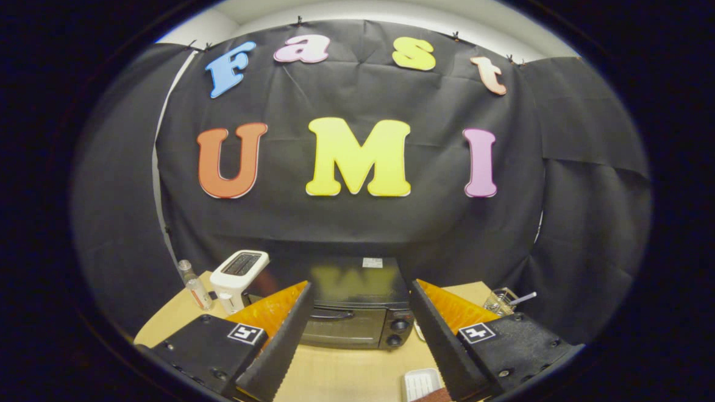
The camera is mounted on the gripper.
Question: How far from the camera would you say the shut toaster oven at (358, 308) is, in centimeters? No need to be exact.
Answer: 30 centimeters

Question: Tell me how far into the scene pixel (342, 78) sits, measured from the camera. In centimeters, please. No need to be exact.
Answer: 60 centimeters

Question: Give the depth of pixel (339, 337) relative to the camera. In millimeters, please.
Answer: 309 millimeters

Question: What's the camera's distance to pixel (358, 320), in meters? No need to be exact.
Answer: 0.30 meters

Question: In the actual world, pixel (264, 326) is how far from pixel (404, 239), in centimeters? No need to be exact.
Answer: 63 centimeters

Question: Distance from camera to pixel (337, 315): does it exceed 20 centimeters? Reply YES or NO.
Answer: YES

